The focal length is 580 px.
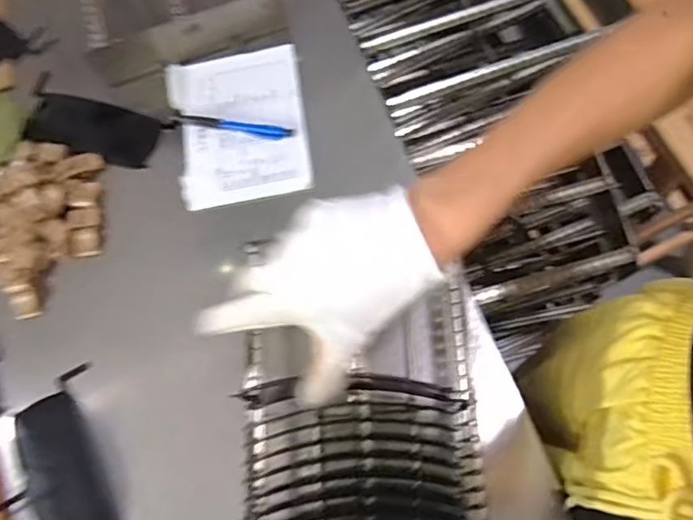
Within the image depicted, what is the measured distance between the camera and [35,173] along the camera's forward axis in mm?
626

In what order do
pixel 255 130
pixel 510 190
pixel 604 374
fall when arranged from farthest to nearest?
pixel 255 130 > pixel 604 374 > pixel 510 190

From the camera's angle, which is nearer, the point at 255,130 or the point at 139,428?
the point at 139,428

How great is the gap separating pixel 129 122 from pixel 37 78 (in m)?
0.103

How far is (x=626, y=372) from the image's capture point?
0.399m

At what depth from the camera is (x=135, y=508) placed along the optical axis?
534 millimetres

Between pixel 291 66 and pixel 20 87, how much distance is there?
12.46 inches

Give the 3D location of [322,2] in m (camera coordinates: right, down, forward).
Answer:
(-0.026, -0.294, 0.666)

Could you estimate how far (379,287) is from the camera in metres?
0.328

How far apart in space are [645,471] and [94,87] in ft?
2.212

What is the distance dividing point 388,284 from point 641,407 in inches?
7.90

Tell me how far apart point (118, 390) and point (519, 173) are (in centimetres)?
44.3

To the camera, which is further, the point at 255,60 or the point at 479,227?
the point at 255,60

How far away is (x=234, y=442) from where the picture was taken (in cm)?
55.3

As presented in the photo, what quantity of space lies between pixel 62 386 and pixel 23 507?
0.112 metres

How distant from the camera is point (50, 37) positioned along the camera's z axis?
0.699m

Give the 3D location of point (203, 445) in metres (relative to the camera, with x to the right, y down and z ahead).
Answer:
(-0.132, 0.175, 0.554)

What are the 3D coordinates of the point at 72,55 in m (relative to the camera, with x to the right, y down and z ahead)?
(-0.306, -0.231, 0.684)

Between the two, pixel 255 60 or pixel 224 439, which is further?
pixel 255 60

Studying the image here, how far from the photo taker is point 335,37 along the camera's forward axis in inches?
26.12

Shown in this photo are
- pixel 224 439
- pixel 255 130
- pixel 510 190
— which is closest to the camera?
pixel 510 190

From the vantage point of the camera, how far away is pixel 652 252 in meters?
1.113

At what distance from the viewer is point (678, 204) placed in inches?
39.98
